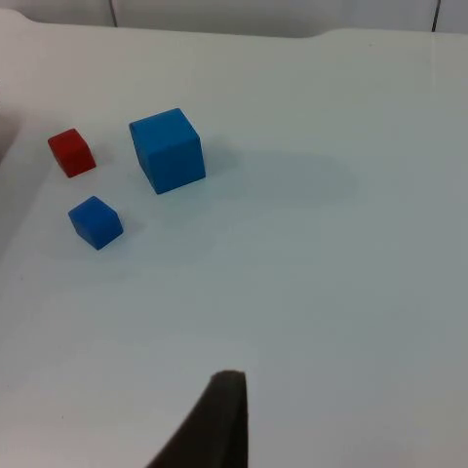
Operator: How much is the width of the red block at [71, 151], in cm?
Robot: Approximately 3.0 cm.
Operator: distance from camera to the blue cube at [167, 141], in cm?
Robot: Approximately 51.7 cm.
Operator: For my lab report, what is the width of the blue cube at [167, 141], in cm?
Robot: Approximately 5.9 cm.
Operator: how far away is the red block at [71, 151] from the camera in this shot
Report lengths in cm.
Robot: Approximately 55.0 cm.
